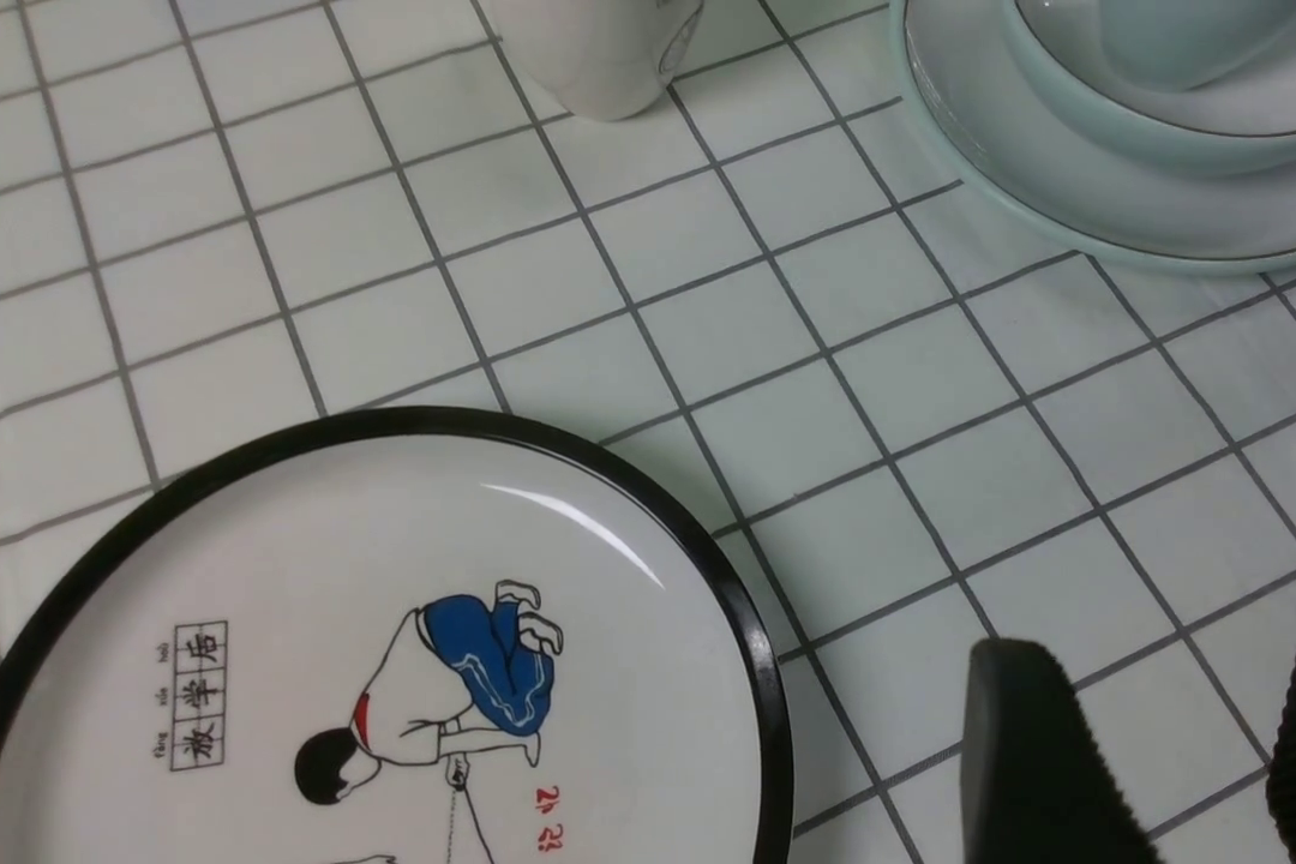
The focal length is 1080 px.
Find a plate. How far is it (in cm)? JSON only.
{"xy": [402, 652], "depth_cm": 28.3}
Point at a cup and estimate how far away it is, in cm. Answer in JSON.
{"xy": [600, 49], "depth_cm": 32.8}
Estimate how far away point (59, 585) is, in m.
0.271
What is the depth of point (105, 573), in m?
0.274
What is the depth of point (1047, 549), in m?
0.314
